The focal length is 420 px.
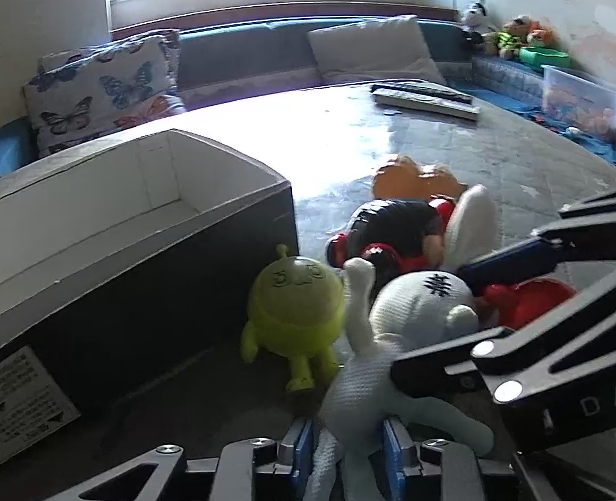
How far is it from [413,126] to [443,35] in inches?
78.94

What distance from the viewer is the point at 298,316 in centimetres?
18.6

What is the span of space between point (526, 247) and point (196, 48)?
1.876 meters

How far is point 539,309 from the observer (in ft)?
0.570

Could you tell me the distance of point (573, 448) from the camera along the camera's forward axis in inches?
6.13

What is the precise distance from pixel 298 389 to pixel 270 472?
3.34 inches

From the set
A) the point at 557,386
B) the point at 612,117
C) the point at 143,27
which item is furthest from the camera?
the point at 143,27

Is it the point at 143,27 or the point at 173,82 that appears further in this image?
the point at 143,27

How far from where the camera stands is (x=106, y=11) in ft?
5.082

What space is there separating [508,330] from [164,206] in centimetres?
31.5

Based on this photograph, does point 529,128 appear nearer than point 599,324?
No

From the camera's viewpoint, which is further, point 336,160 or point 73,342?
point 336,160

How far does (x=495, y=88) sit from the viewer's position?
2025 millimetres

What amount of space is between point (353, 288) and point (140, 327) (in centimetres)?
10.1

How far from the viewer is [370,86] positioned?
27.68 inches

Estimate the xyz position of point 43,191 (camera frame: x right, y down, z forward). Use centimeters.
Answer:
(-21.4, -5.6, 29.2)

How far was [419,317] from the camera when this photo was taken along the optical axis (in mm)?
173

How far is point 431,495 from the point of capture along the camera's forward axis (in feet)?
0.297

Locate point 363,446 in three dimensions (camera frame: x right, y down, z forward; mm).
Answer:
(20, 73, 145)

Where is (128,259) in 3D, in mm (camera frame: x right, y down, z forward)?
(-78, 2, 171)

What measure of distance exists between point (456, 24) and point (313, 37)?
1.029m

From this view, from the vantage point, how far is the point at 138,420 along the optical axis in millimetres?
185

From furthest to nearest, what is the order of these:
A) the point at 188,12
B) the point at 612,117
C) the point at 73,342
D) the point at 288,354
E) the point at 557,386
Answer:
the point at 188,12, the point at 612,117, the point at 288,354, the point at 73,342, the point at 557,386
